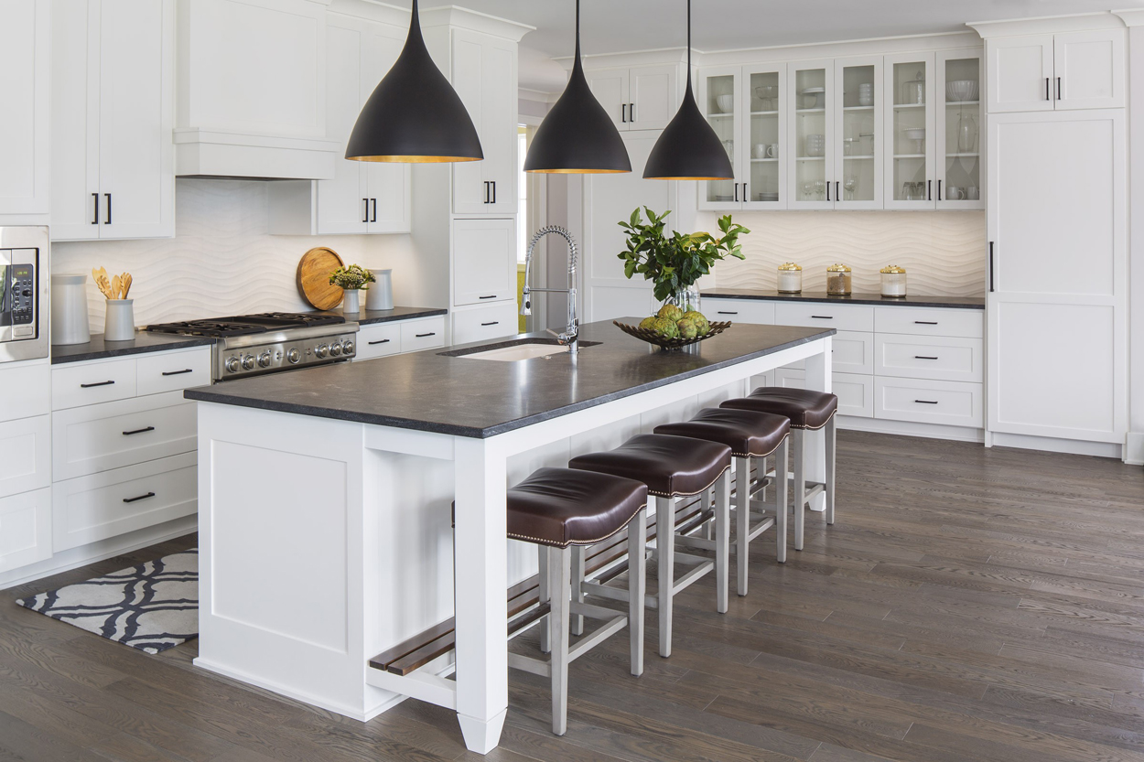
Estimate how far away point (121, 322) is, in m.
4.441
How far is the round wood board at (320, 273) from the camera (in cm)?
588.7
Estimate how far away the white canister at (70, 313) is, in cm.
427.3
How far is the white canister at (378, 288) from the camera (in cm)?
597.3
